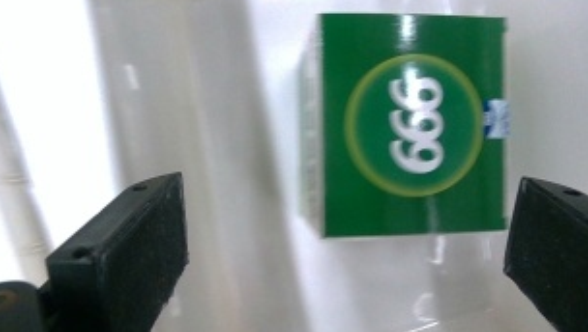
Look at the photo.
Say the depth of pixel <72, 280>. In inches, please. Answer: 2.5 inches.
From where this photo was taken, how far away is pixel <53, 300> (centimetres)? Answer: 6.5 centimetres.
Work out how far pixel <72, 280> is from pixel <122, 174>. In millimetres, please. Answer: 177 millimetres.
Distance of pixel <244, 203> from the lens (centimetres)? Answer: 23.9 centimetres.
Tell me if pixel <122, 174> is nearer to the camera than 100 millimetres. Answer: No.
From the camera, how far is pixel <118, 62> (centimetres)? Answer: 22.9 centimetres.
